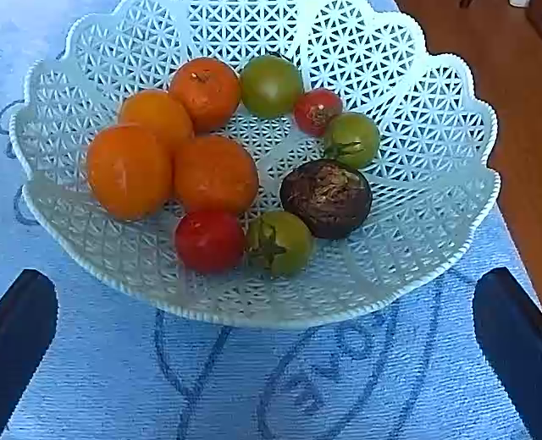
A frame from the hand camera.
1. From where this photo was taken, how far away is the surface at (538, 203) (cm)?
Roughly 115.1 centimeters
2. Checking: how far is the surface at (389, 405) from my camera right now (cm)?
Roughly 19.6 centimeters
3. Report the depth value at the surface at (539, 182). Give it in cm.
Roughly 119.2 centimeters
4. For this image, determine the depth of the surface at (38, 18). Give it in cm.
Roughly 35.5 centimeters
5. Depth of the surface at (222, 85) from the viewer (cm)?
Roughly 25.5 centimeters
6. camera to the surface at (360, 248) distance pls
Give it in cm.
Roughly 23.1 centimeters
7. distance from camera to the surface at (251, 195) (cm)?
Roughly 22.7 centimeters
8. how far is it the surface at (539, 182) to the surface at (389, 405)
Give it in cm.
Roughly 118.7 centimeters
